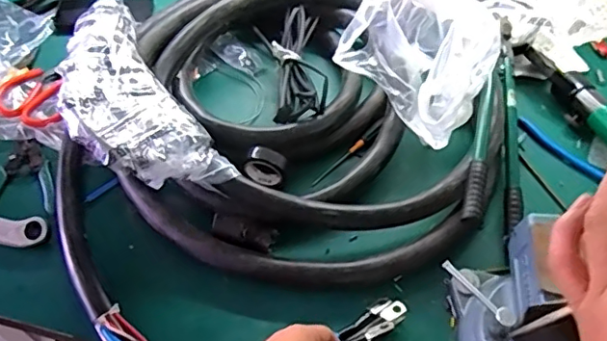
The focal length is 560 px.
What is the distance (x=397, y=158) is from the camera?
0.777m

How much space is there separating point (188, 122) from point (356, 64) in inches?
9.98

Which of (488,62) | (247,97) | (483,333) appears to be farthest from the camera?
(247,97)

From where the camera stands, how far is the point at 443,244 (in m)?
0.690

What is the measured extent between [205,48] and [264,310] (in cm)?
43.3

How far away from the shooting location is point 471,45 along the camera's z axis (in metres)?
0.673

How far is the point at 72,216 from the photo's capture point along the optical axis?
2.184ft

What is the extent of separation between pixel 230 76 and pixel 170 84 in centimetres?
11.4

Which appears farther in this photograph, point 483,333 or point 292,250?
point 292,250

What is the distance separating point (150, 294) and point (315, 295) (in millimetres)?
203

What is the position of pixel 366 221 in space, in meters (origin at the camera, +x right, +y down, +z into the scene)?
(0.076, 0.061, 0.691)

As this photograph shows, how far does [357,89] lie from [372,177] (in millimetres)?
142

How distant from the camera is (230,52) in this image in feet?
2.941

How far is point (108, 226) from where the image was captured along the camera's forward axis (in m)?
0.724

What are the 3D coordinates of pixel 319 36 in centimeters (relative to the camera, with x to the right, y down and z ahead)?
(2.4, -21.2, 88.2)

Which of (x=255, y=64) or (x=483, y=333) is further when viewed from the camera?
(x=255, y=64)

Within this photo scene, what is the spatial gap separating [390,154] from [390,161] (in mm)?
16

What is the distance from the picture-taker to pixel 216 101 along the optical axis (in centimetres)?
85.5

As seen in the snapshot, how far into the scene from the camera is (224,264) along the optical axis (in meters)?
0.668

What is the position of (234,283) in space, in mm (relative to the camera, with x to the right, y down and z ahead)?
(-83, 136, 671)

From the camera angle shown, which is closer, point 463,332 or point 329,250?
point 463,332

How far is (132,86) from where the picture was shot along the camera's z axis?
681 millimetres

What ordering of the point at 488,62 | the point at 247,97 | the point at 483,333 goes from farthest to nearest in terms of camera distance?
the point at 247,97 → the point at 488,62 → the point at 483,333
